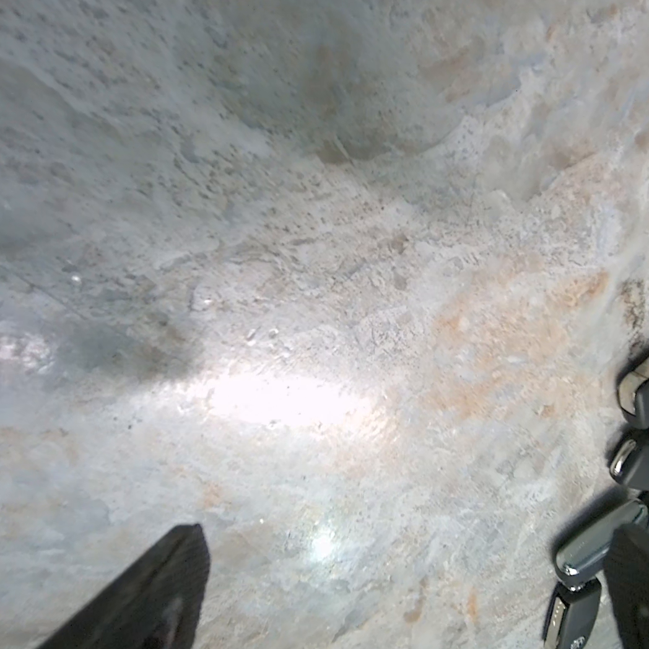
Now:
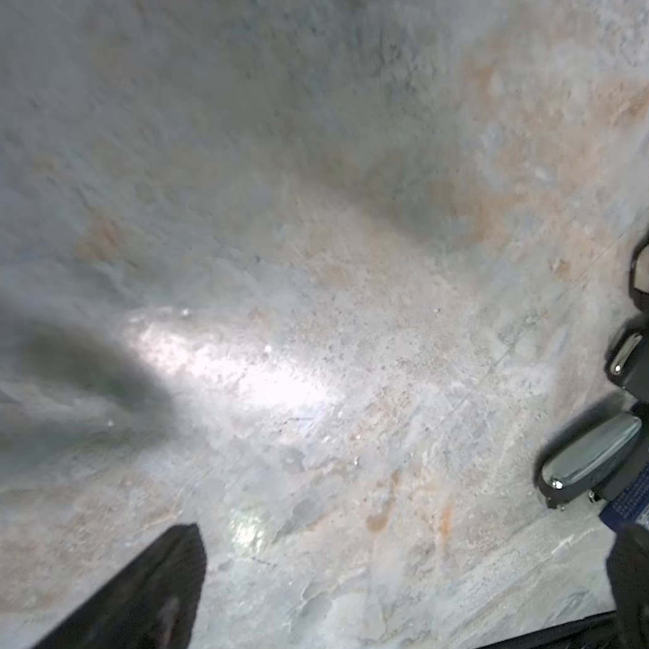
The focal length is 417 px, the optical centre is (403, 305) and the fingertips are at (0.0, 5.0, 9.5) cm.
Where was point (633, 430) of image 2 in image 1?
[639, 517]
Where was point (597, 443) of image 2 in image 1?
[604, 532]
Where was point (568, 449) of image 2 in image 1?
[578, 538]
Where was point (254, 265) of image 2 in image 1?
[302, 481]
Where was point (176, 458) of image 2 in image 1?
[261, 601]
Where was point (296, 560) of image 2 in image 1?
out of view
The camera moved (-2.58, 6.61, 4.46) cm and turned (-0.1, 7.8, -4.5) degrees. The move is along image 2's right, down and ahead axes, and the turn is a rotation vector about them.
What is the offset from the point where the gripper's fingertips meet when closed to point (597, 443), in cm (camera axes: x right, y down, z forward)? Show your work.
Same point in image 1: (604, 532)
Lens distortion: small, but non-square pixels can throw off triangulation
Depth by eye: about 21.7 cm
Right of the camera: about 10.1 cm
Down from the camera: about 6.7 cm
From the fingertips = (right, down, depth) - fingertips = (10.1, 6.7, 21.7) - (0.0, 5.0, 9.5) = (10.1, 1.7, 12.2) cm
Between the fingers? no
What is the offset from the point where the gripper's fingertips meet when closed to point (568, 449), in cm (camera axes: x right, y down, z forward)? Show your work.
Same point in image 1: (578, 538)
Lens distortion: small, but non-square pixels can throw off triangulation
Depth by eye: about 21.7 cm
Right of the camera: about 8.6 cm
Down from the camera: about 7.0 cm
From the fingertips = (right, down, depth) - fingertips = (8.6, 7.0, 21.7) - (0.0, 5.0, 9.5) = (8.6, 2.0, 12.2) cm
Between the fingers? no
